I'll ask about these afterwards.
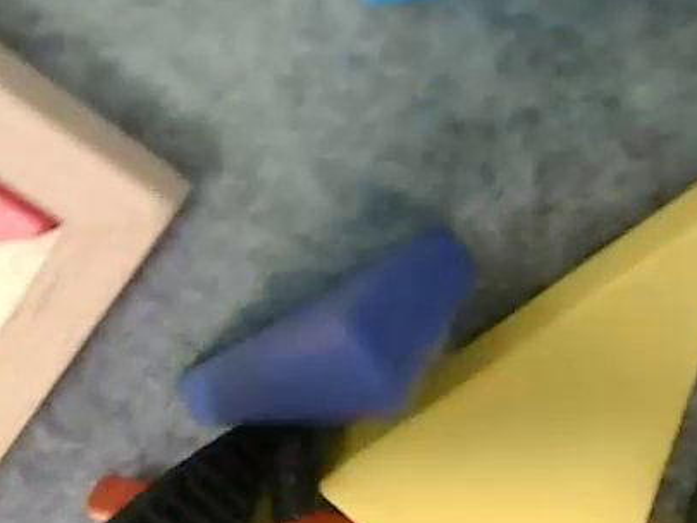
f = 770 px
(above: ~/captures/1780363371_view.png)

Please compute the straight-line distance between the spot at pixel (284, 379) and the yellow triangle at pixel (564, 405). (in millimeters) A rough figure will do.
35 mm
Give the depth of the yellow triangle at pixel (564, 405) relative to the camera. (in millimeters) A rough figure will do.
95 mm
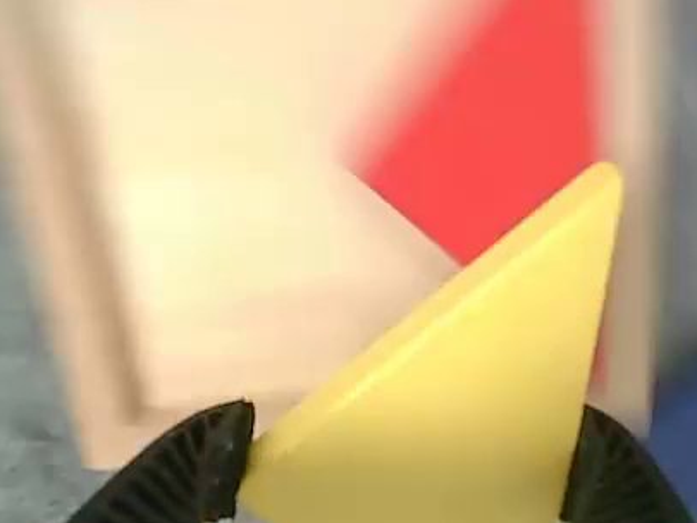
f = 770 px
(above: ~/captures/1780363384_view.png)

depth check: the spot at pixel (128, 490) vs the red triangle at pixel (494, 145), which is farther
the red triangle at pixel (494, 145)
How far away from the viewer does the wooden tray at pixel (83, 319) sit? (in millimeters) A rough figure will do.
166 mm
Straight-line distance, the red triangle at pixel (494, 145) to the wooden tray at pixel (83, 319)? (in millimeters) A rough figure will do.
93 mm
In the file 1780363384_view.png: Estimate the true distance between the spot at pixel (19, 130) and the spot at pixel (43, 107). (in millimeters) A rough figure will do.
7 mm
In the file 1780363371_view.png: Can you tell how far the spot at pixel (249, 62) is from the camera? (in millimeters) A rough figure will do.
98 mm
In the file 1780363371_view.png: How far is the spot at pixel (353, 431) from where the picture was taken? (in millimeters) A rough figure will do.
107 mm
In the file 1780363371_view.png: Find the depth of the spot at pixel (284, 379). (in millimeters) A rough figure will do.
95 mm
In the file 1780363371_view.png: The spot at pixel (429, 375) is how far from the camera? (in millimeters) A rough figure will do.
105 mm
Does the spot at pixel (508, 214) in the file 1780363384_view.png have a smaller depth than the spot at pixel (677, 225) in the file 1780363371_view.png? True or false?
false
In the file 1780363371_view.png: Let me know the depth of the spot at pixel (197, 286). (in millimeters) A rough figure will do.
111 mm
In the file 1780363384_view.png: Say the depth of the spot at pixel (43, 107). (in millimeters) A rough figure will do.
153 mm
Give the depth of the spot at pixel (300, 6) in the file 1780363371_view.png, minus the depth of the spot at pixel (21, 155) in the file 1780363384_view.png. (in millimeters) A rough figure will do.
-60 mm
